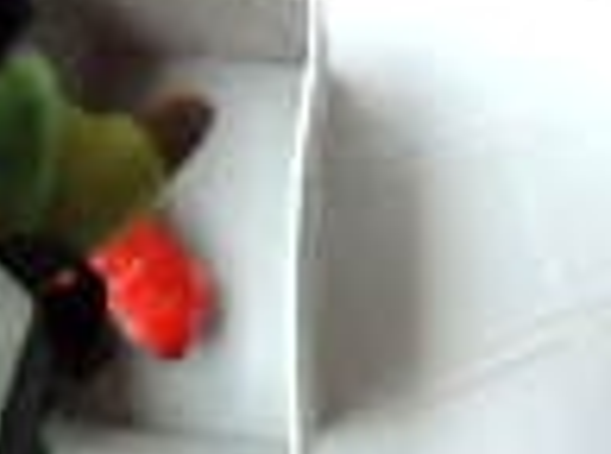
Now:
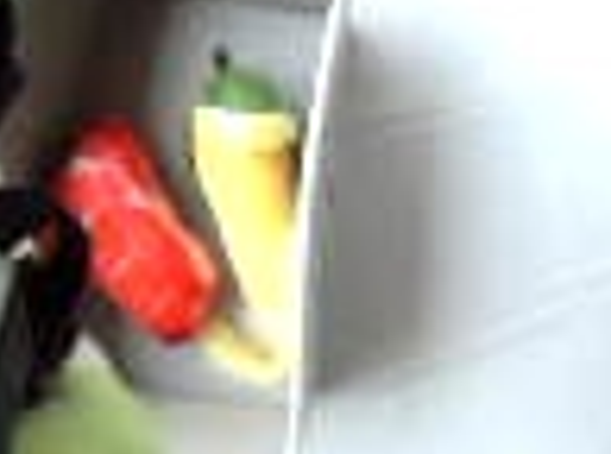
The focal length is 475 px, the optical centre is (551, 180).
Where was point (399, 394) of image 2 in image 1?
[400, 426]
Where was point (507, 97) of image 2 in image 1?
[488, 133]
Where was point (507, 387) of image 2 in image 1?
[504, 415]
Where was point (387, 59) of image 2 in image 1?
[369, 106]
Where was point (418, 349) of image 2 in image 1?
[417, 382]
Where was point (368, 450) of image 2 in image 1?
out of view
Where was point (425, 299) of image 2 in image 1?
[419, 334]
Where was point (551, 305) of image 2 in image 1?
[543, 333]
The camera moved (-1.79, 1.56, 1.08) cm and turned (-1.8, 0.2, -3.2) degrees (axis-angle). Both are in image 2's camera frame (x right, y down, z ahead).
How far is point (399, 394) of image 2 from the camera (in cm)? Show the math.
In image 1: (400, 426)
Lens distortion: too large to triangulate
Estimated depth ≈ 39.9 cm
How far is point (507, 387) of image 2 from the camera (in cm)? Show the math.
In image 1: (504, 415)
Lens distortion: too large to triangulate
Estimated depth ≈ 43.7 cm
